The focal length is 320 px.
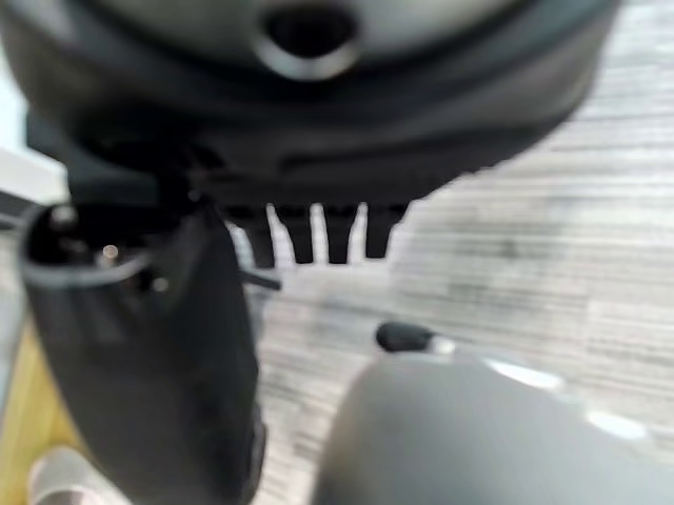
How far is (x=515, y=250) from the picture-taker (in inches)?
21.52

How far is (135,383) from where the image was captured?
0.068 m

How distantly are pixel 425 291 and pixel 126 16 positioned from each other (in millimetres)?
599

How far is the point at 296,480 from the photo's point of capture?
0.647 meters

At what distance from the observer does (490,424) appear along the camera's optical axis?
137mm

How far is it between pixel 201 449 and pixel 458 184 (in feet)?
2.037

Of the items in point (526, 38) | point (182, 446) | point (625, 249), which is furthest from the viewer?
point (625, 249)

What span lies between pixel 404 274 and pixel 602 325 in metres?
0.313

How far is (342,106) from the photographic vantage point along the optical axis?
0.166ft

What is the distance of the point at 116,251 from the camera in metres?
0.065

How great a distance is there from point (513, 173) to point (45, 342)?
65.6 cm

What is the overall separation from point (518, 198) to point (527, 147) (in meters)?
0.581

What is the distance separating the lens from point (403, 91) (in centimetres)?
5.0

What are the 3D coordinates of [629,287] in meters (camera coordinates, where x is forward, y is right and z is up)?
(0.473, 0.443, -0.036)

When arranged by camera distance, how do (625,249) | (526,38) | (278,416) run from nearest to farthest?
(526,38)
(625,249)
(278,416)

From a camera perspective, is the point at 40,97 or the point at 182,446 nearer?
the point at 40,97

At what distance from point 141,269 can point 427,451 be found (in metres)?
0.123

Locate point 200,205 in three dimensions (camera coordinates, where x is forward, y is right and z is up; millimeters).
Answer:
(71, -30, 13)

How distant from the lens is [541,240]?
0.534 meters

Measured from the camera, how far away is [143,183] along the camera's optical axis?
63mm

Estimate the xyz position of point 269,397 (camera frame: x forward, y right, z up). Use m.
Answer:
(0.709, -0.145, -0.298)

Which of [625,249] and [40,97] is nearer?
[40,97]

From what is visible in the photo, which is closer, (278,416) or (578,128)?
(578,128)
